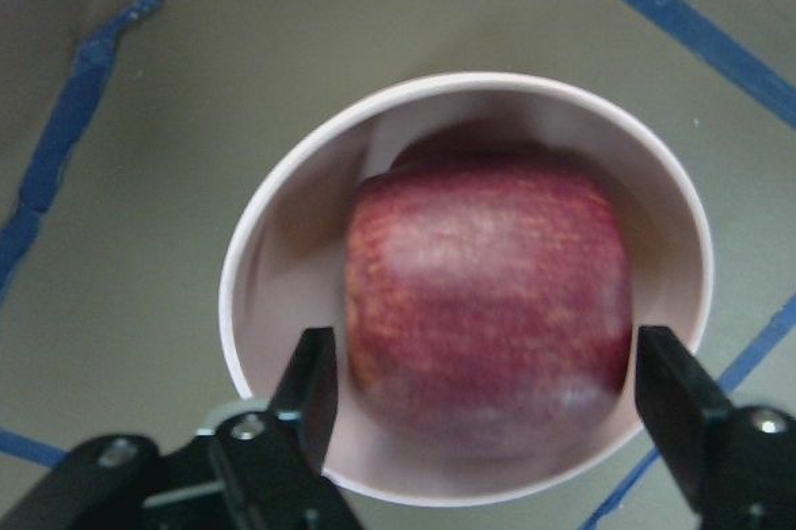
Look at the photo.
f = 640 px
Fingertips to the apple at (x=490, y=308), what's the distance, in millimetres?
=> 26
